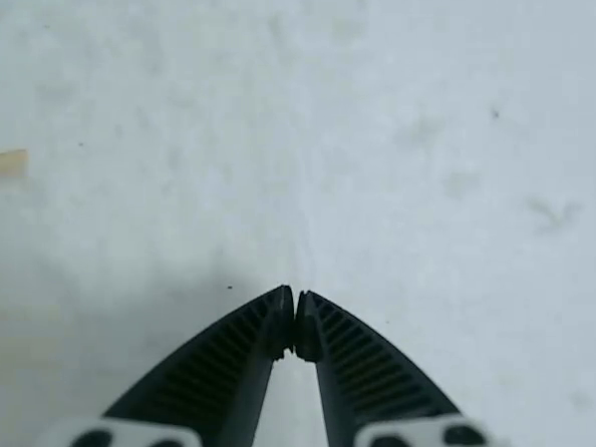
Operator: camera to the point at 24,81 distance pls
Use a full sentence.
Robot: In camera coordinates, the point at 24,81 has a depth of 14.2 centimetres.
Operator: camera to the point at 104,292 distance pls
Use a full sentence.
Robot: In camera coordinates, the point at 104,292 has a depth of 13.8 centimetres.
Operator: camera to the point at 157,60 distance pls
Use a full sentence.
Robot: In camera coordinates, the point at 157,60 has a depth of 15.1 centimetres.
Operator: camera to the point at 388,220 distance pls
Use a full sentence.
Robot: In camera coordinates, the point at 388,220 has a depth of 15.9 centimetres.
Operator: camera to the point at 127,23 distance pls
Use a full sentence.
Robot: In camera coordinates, the point at 127,23 has a depth of 15.1 centimetres.
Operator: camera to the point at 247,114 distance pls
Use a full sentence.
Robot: In camera coordinates, the point at 247,114 has a depth of 15.5 centimetres.
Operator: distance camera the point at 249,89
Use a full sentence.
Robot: The picture puts the point at 249,89 at a depth of 15.6 centimetres.
